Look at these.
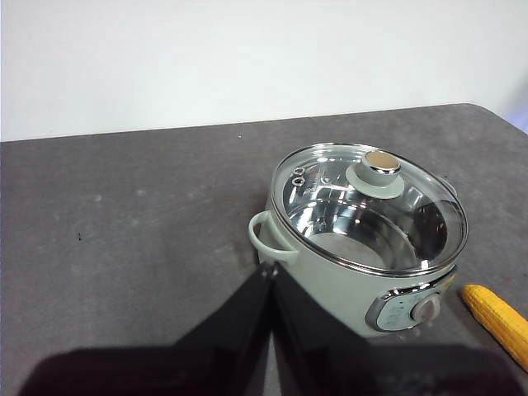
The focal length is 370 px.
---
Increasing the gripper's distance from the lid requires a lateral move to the left.
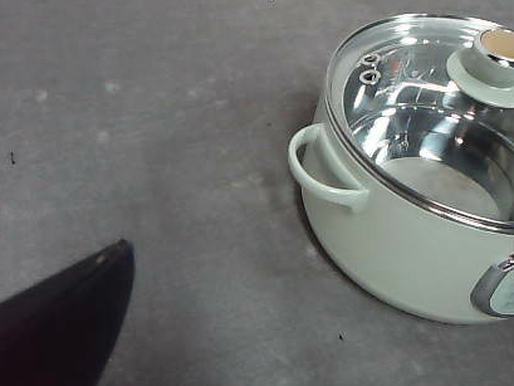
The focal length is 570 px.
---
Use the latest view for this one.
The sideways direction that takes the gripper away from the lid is left.
